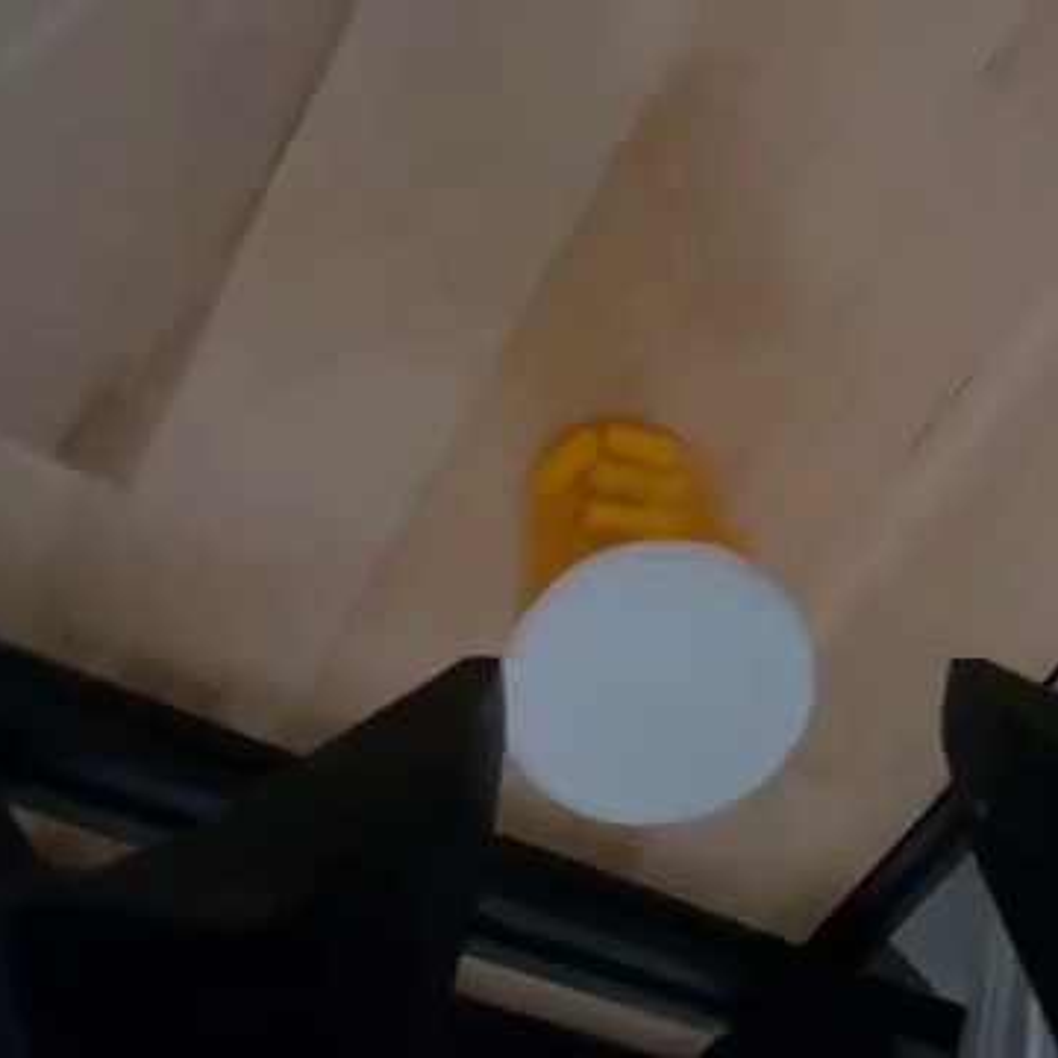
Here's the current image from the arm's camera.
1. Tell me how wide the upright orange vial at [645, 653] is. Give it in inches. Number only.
1.6
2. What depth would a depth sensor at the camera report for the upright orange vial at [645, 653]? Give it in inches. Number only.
5.2
